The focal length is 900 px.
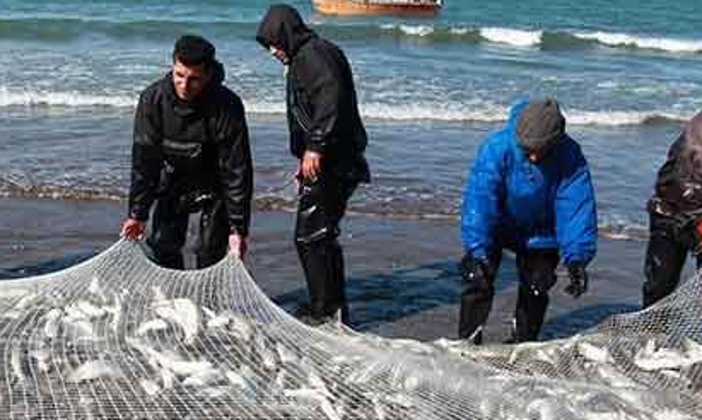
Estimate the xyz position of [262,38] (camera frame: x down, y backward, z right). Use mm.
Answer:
(-1324, -7053, -702)

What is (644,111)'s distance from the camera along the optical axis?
20.5m

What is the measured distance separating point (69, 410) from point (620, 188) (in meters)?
10.4

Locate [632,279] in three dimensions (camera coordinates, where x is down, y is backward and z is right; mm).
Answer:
(709, -9375, 2802)

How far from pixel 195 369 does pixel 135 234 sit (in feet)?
5.72

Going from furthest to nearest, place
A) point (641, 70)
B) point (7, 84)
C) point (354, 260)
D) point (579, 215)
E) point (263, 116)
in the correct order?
point (641, 70), point (7, 84), point (263, 116), point (354, 260), point (579, 215)

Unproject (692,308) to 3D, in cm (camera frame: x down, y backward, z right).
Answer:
(62, -582, 210)

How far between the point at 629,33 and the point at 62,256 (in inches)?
1587

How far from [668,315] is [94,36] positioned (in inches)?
1248

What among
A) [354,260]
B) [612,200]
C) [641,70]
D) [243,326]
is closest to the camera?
[243,326]

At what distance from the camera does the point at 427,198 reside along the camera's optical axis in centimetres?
1236

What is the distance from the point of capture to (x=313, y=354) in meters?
5.14

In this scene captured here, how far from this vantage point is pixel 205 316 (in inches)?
215

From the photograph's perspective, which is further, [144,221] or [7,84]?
[7,84]

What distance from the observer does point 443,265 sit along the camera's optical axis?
9646 mm

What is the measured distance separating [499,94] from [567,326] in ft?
49.2

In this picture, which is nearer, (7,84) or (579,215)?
(579,215)

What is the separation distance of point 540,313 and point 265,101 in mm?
13995

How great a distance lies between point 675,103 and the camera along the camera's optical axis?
22027 millimetres

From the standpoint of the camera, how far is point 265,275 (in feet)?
29.3

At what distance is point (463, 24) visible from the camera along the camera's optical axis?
1916 inches

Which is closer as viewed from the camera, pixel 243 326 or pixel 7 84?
pixel 243 326

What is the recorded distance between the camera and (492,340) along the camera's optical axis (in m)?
7.56
